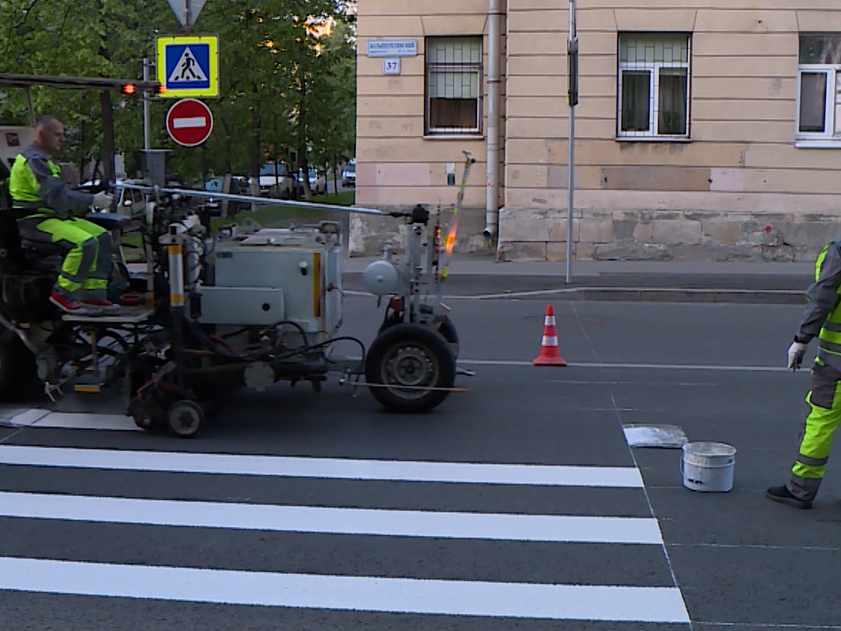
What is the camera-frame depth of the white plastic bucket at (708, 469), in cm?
712.9
